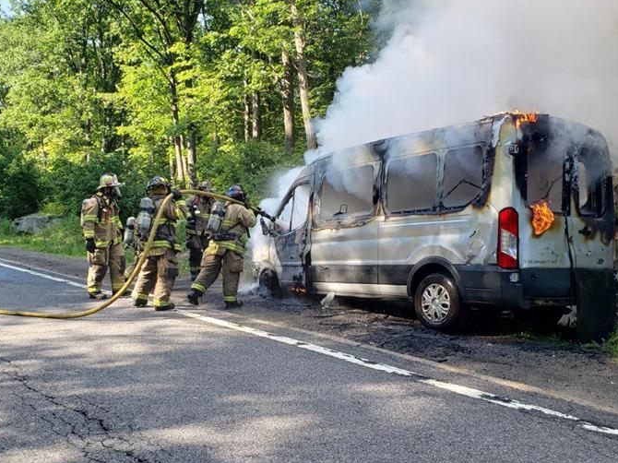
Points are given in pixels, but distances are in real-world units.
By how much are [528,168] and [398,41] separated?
5.35m

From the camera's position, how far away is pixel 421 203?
21.4 ft

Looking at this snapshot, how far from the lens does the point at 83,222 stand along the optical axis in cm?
890

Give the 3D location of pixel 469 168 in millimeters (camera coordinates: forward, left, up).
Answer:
(6028, -1605, 633)

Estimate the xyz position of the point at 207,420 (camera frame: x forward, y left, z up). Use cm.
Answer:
(358, 61, -113)

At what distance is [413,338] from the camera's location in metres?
6.10

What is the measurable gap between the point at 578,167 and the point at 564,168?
0.65 ft

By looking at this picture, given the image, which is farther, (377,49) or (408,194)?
(377,49)

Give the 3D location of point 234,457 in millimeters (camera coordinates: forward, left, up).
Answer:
(3044, 379, -1151)

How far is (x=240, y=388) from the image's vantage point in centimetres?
421

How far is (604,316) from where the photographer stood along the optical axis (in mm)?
5986

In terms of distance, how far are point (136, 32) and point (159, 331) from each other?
68.7 ft

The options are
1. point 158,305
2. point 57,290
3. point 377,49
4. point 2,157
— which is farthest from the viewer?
point 2,157

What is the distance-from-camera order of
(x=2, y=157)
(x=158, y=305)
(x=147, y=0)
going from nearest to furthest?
(x=158, y=305), (x=147, y=0), (x=2, y=157)

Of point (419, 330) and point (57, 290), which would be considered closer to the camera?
point (419, 330)

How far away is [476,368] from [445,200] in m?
1.95

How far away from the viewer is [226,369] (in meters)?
4.74

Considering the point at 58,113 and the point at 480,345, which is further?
the point at 58,113

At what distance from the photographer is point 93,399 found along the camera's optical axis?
395 centimetres

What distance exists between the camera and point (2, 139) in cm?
2952

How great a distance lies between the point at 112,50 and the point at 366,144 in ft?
87.1

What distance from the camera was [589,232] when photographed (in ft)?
20.1

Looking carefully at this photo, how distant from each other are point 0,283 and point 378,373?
7882 millimetres
